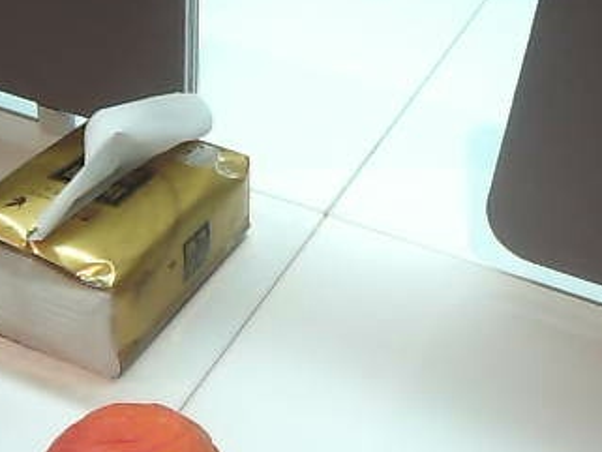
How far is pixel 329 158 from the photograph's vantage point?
23.90 inches

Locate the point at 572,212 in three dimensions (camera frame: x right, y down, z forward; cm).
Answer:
(15.1, -0.7, 46.1)

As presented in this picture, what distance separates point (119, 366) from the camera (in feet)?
1.38

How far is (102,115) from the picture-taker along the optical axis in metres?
0.43

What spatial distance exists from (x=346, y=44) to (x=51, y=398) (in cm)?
45.8

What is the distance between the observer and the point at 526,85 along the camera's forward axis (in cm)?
43.4

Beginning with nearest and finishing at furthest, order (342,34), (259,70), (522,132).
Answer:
(522,132)
(259,70)
(342,34)

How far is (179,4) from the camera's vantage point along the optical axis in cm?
50.3

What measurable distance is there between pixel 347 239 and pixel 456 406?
0.467 ft

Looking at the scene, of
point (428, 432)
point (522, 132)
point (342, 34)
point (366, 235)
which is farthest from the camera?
point (342, 34)

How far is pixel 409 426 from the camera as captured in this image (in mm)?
414

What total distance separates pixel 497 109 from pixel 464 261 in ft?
0.70

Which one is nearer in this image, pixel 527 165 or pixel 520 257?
pixel 527 165

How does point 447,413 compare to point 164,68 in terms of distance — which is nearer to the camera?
point 447,413

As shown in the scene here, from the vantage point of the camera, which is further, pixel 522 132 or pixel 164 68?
pixel 164 68

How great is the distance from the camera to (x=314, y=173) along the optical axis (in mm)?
589

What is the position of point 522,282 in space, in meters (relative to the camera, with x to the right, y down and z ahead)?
(0.135, 0.035, 0.511)

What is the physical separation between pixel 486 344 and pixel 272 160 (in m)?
0.21

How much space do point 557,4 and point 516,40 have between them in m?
0.43

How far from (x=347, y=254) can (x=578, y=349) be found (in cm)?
14.7

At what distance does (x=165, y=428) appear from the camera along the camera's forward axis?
0.32m

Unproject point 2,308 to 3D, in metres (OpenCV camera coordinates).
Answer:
(-0.143, 0.040, 0.430)

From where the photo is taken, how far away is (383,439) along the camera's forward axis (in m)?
0.41
